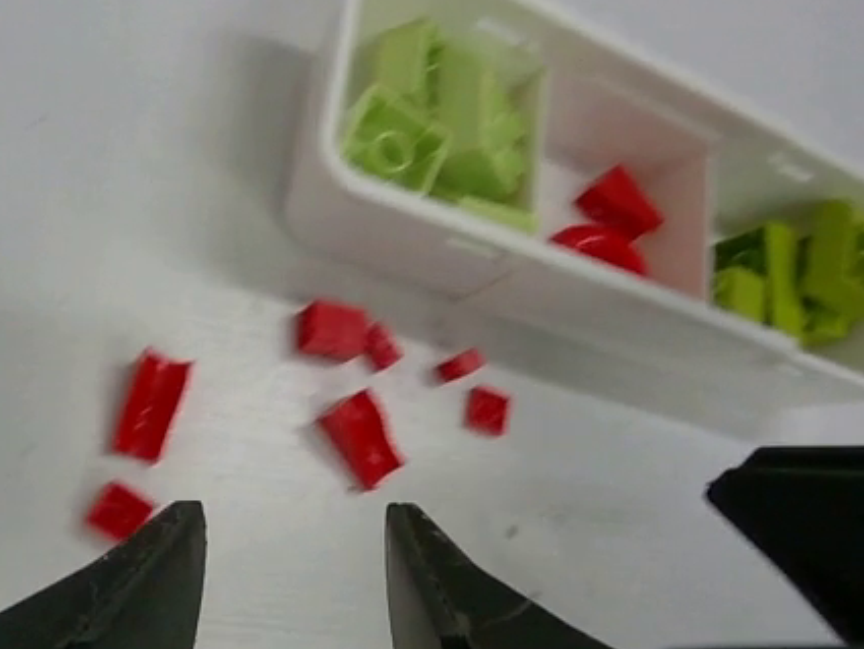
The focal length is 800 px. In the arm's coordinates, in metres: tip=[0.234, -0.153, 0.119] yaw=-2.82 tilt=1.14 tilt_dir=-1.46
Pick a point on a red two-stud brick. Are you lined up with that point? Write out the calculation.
Red two-stud brick: at (120, 509)
Where the gripper would land, going straight down: (171, 550)
Error right in the picture ≈ -0.018 m
Error up in the picture ≈ 0.012 m
Picture right, in the arm's axes = (cos(yaw), sin(yaw)) = (cos(-2.82), sin(-2.82)) = (-0.949, -0.316)
Picture up, in the arm's axes = (-sin(yaw), cos(yaw)) = (0.316, -0.949)
Move = error right * picture right + error up * picture up = -0.018 * (-0.949, -0.316) + 0.012 * (0.316, -0.949) = (0.021, -0.006) m
Target = tip + move = (0.234, -0.153) + (0.021, -0.006) = (0.255, -0.159) m
Distance to move = sqrt(0.021^2 + (-0.006)^2) = 0.022 m
Lined up (within 0.02 m)? 0.022 >= 0.02, so no
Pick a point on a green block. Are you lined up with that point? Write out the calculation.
Green block: at (852, 257)
Where the gripper would land, going straight down: (171, 550)
Error right in the picture ≈ 0.277 m
Error up in the picture ≈ 0.125 m
Picture right, in the arm's axes = (cos(yaw), sin(yaw)) = (cos(-2.82), sin(-2.82)) = (-0.949, -0.316)
Picture up, in the arm's axes = (-sin(yaw), cos(yaw)) = (0.316, -0.949)
Move = error right * picture right + error up * picture up = 0.277 * (-0.949, -0.316) + 0.125 * (0.316, -0.949) = (-0.223, -0.206) m
Target = tip + move = (0.234, -0.153) + (-0.223, -0.206) = (0.011, -0.359) m
Distance to move = sqrt((-0.223)^2 + (-0.206)^2) = 0.304 m
Lined up (within 0.02 m)? 0.304 >= 0.02, so no
